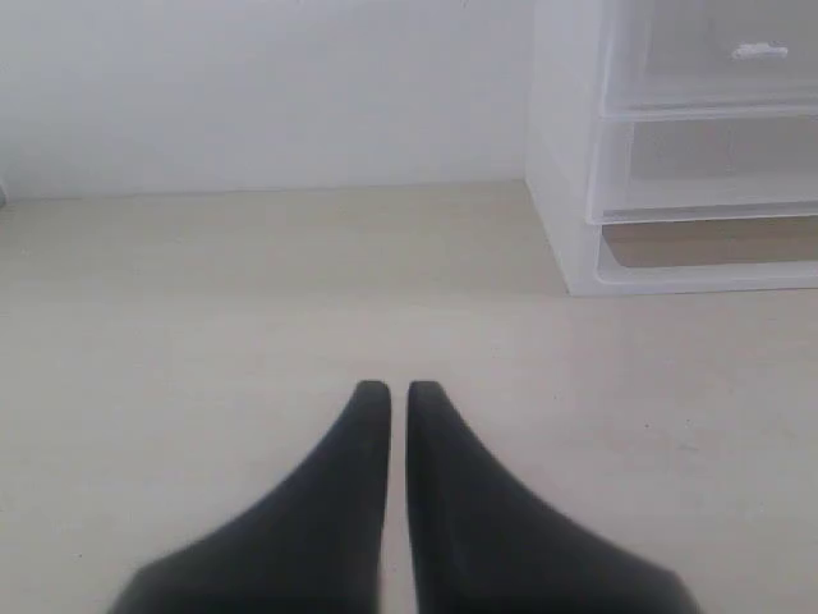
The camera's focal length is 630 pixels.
What is the distance that the fingertips are from the drawer at pixel x=748, y=166? Answer in centimetres. Format: JSON
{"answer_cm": 42.8}
